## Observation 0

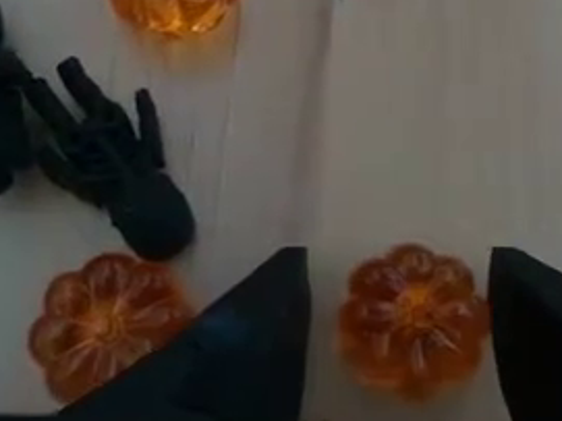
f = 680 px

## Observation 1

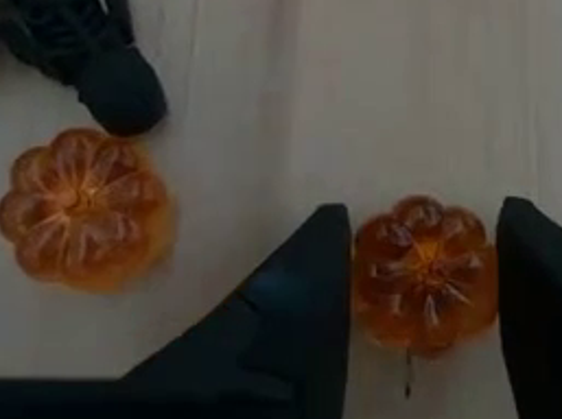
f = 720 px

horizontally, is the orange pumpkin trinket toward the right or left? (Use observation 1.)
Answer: left
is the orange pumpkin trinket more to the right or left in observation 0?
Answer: right
